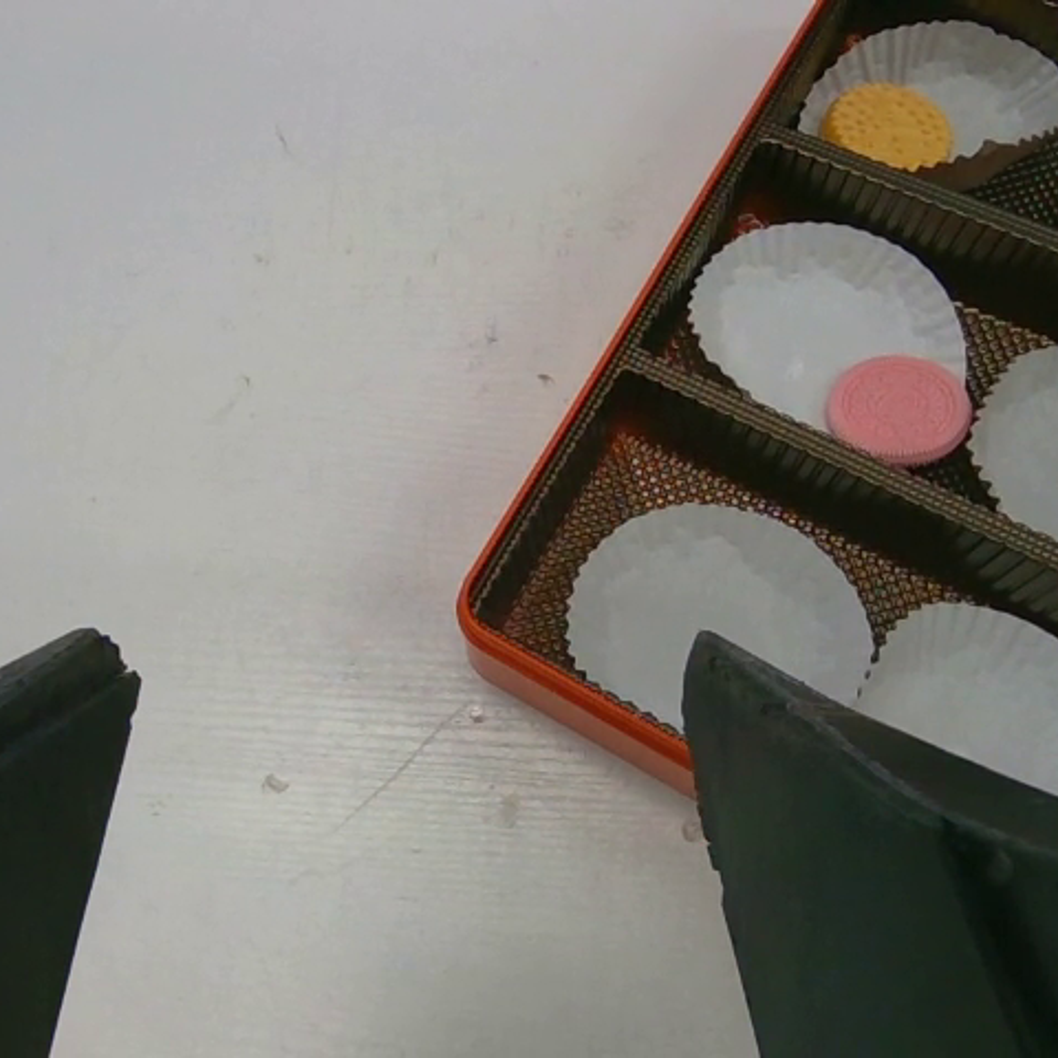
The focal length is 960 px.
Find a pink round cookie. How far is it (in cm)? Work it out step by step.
Pixel: (898, 413)
Opposite edges: (841, 379), (965, 438)
Size in pixels = √((965 - 841)² + (438 - 379)²) = 137 px
Physical size ≈ 4.4 cm
Depth = focal length · physical size / size in pixels = 960 · 4.4 / 137 = 30.8 cm
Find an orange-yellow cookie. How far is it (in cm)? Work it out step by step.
Pixel: (884, 120)
Opposite edges: (834, 102), (952, 147)
Size in pixels = √((952 - 834)² + (147 - 102)²) = 126 px
Physical size ≈ 4.7 cm
Depth = focal length · physical size / size in pixels = 960 · 4.7 / 126 = 35.8 cm
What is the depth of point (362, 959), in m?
0.299
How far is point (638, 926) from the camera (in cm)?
29.5
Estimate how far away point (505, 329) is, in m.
0.370
